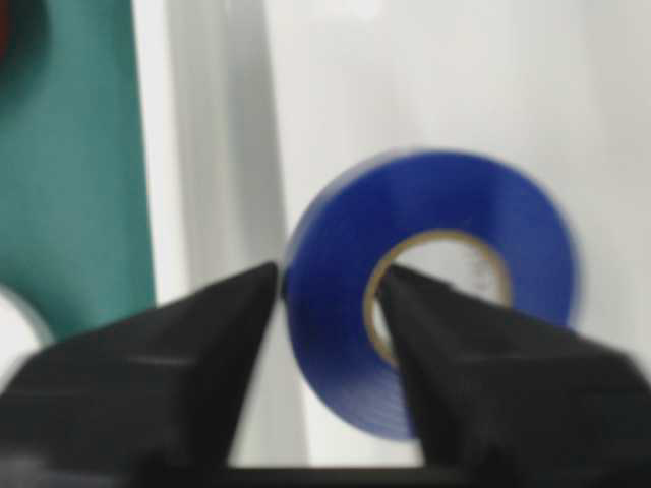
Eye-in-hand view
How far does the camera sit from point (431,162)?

14 cm

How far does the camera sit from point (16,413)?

8 cm

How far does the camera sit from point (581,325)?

23 cm

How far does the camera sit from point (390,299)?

13 cm

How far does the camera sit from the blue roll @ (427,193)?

14 cm

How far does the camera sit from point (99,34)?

22 cm

